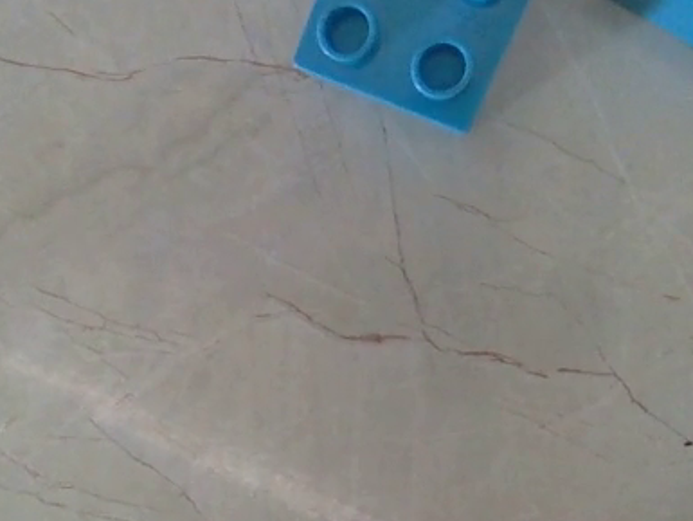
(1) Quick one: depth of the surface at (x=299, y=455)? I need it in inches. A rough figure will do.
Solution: 6 inches
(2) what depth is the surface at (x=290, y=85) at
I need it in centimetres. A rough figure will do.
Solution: 14 centimetres
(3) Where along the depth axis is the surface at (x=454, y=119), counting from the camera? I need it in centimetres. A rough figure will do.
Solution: 12 centimetres
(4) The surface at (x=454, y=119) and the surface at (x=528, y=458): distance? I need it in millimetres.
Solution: 70 millimetres
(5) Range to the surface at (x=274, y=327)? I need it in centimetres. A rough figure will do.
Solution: 15 centimetres
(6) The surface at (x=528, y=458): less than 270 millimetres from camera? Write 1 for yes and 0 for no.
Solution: 1
